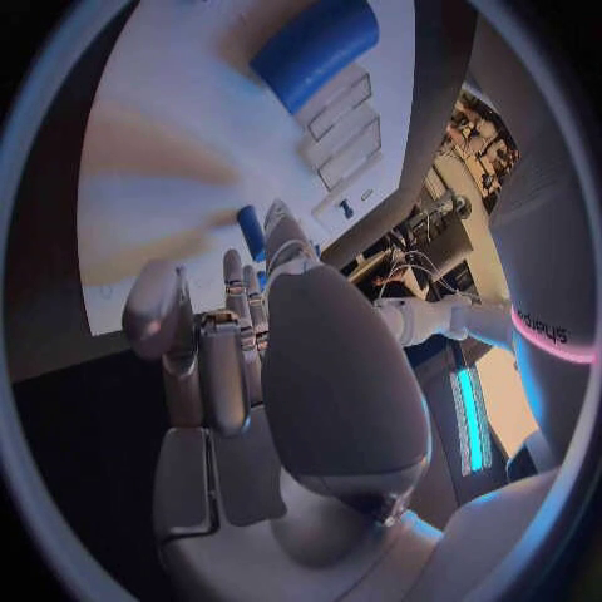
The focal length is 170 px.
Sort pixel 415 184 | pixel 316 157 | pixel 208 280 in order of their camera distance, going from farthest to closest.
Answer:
pixel 415 184 → pixel 208 280 → pixel 316 157

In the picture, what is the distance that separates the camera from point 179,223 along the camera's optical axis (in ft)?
0.368

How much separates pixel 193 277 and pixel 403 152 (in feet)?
1.064

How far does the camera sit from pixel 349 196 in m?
0.213

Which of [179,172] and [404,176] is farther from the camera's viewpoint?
[404,176]

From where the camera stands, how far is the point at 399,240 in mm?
750

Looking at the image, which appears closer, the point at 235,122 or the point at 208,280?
the point at 235,122

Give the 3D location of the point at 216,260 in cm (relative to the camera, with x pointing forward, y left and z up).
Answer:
(18.4, 9.5, 3.8)

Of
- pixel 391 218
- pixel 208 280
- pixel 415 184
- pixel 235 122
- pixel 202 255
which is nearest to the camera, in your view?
pixel 235 122

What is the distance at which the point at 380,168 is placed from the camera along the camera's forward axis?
0.198m

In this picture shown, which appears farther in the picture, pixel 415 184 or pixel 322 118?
pixel 415 184

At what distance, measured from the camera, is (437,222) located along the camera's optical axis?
1.132m

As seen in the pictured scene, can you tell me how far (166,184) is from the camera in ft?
0.265

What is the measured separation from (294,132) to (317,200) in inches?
3.81

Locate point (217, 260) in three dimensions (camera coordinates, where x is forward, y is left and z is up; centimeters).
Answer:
(18.5, 9.4, 3.8)

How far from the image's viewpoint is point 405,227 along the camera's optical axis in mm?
659

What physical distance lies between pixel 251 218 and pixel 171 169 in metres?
0.070

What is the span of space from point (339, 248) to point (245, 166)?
365 millimetres

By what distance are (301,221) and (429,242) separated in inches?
60.84

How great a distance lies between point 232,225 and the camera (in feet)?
0.503

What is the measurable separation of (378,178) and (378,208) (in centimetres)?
13.6

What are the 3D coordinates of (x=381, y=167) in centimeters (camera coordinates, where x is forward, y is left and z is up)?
(19.7, -12.3, 15.4)

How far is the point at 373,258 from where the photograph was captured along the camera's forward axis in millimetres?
1529
